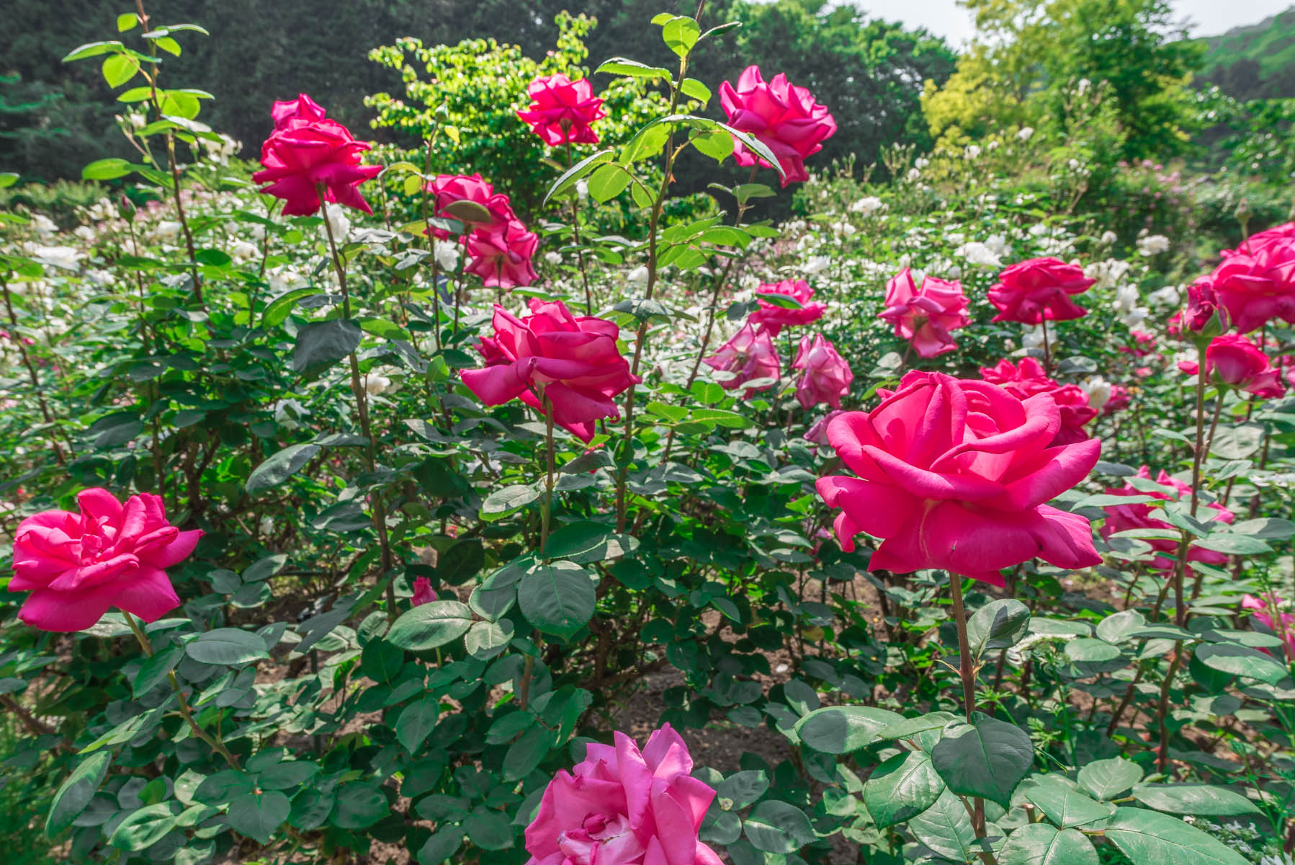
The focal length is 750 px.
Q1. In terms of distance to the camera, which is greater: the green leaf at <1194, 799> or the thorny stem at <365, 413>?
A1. the thorny stem

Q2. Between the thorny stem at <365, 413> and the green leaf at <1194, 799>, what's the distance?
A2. about 0.547 m

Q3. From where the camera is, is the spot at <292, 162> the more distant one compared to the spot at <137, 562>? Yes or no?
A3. yes

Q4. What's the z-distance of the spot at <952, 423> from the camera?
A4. about 0.287 m

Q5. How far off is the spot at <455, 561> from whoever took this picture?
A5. about 0.551 m

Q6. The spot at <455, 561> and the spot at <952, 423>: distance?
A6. about 0.383 m

